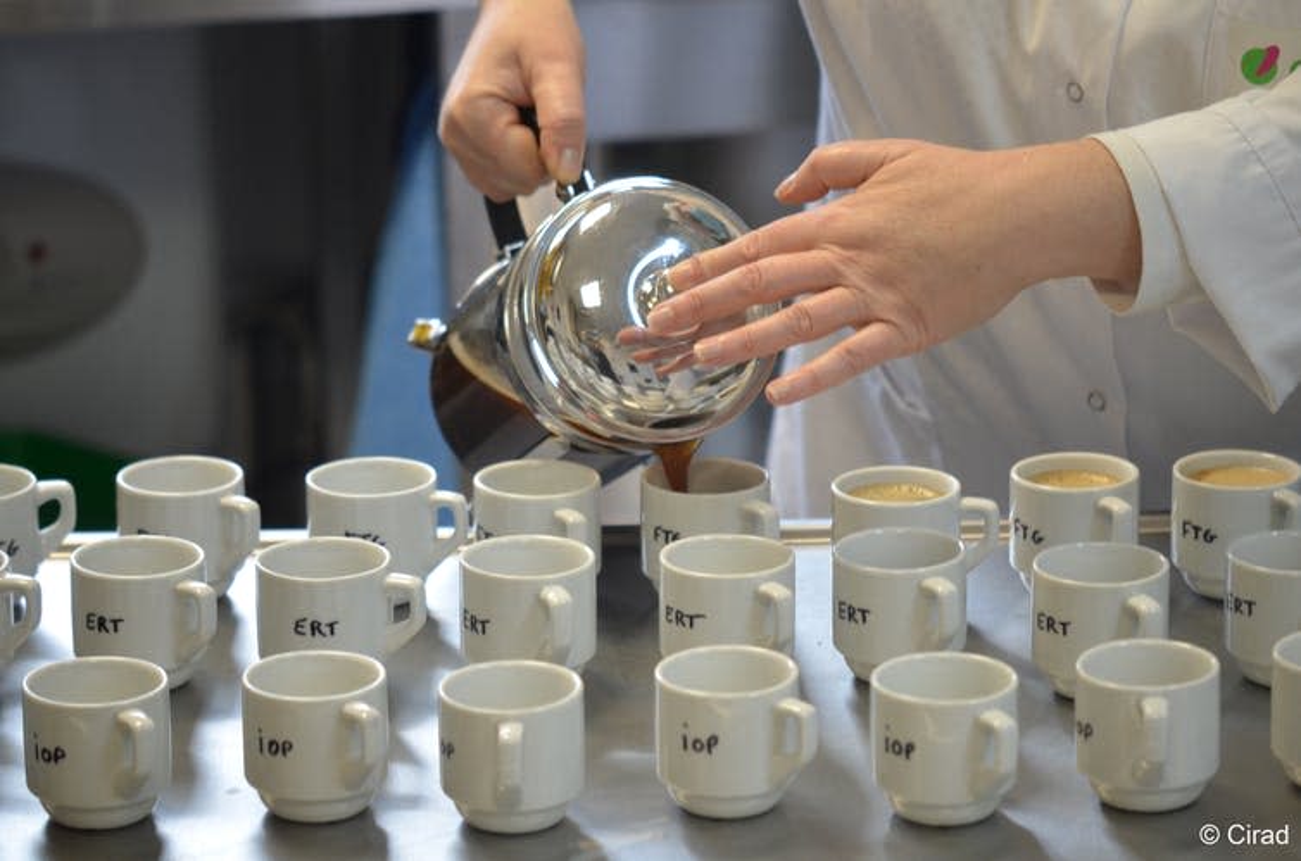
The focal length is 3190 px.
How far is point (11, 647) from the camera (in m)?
1.361
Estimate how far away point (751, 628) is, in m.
1.351
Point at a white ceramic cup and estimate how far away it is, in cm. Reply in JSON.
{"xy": [97, 739], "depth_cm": 123.5}
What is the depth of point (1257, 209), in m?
1.411
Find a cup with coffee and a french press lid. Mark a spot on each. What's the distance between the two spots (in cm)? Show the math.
Cup with coffee: at (911, 504), depth: about 143.3 cm
French press lid: at (613, 297), depth: about 139.7 cm
Difference in the image plane: about 16.2 cm
Depth difference = 143.3 - 139.7 = 3.6 cm
Total distance = sqrt(difference in the image plane^2 + depth difference^2) = sqrt(16.2^2 + 3.6^2) = 16.6 cm
